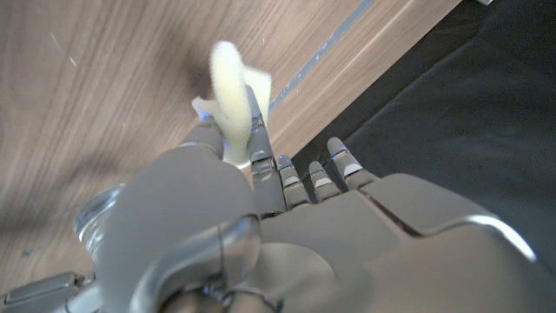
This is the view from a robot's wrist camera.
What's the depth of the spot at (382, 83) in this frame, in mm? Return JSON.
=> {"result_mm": 488}
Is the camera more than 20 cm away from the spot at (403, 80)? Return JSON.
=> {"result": true}
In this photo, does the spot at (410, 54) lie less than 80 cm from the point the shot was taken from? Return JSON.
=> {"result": true}
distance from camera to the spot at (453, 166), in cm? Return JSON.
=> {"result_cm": 39.8}
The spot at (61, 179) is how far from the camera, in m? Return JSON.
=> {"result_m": 0.227}
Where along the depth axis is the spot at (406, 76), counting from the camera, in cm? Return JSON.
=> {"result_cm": 46.3}
